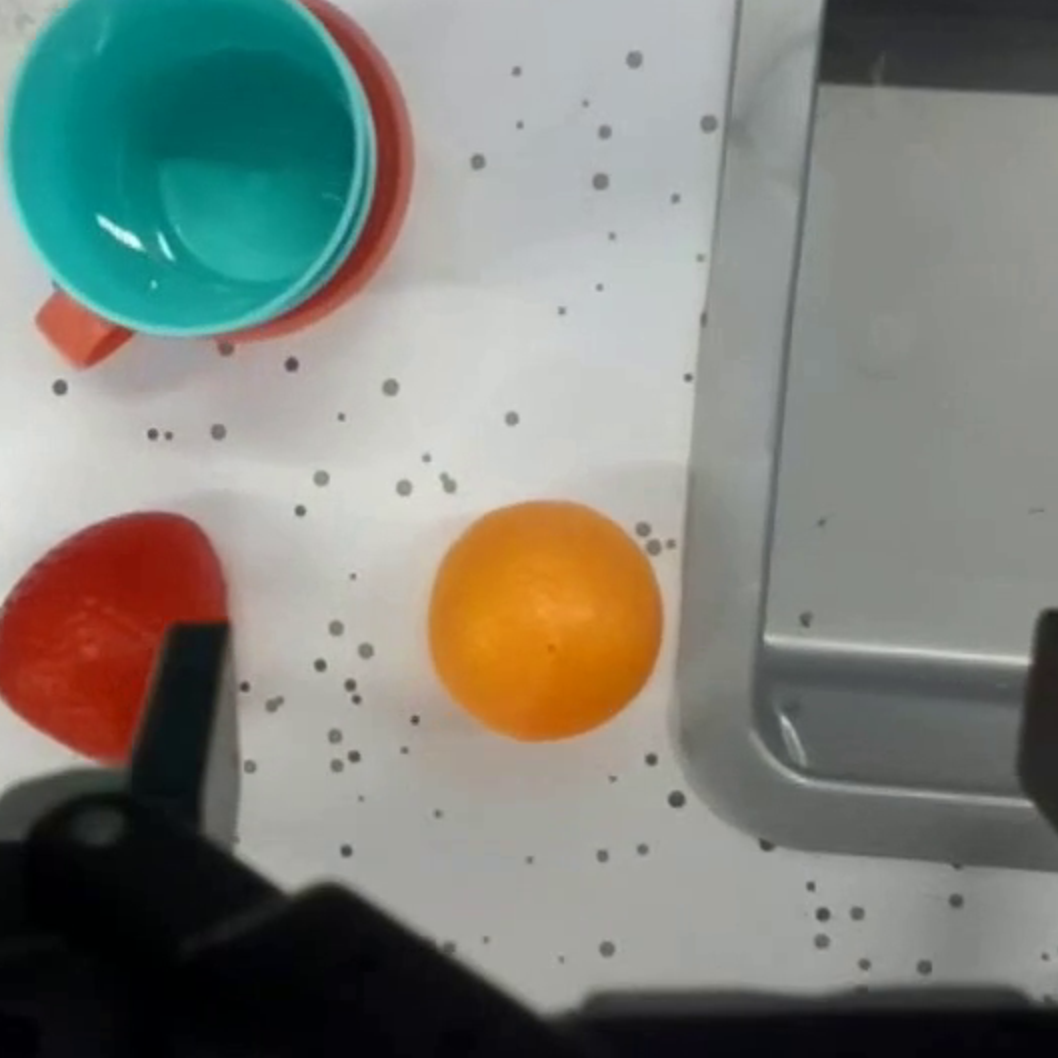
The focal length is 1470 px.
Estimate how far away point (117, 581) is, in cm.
26.4
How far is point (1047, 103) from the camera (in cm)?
31.5
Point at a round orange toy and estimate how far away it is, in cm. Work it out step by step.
Pixel: (543, 587)
Endpoints: (545, 501), (545, 739)
Apparent size = 739 - 501 = 238 px
Actual size ~ 4.1 cm
Depth = focal length * actual size / apparent size = 1470 * 4.1 / 238 = 25.3 cm
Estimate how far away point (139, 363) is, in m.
0.285
